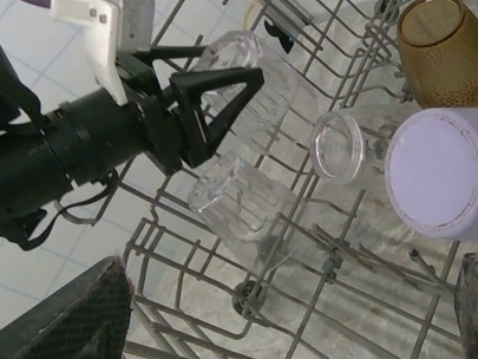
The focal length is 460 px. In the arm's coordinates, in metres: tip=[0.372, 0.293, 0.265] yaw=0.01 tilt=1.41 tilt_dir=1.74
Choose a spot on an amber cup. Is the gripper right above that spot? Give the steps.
Amber cup: at (449, 57)
Going straight down, the gripper lands: below the picture
Error right in the picture: about 0.016 m
Error up in the picture: about 0.227 m
Picture right, in the arm's axes = (cos(yaw), sin(yaw)) = (cos(0.01), sin(0.01)) = (1.000, 0.010)
Picture up, in the arm's axes = (-sin(yaw), cos(yaw)) = (-0.010, 1.000)
Move = error right * picture right + error up * picture up = 0.016 * (1.000, 0.010) + 0.227 * (-0.010, 1.000) = (0.014, 0.227) m
New position = tip + move = (0.372, 0.293) + (0.014, 0.227) = (0.386, 0.520) m
Length of the move = sqrt(0.014^2 + 0.227^2) = 0.227 m
Lined up (within 0.02 m)? 0.227 >= 0.02, so no
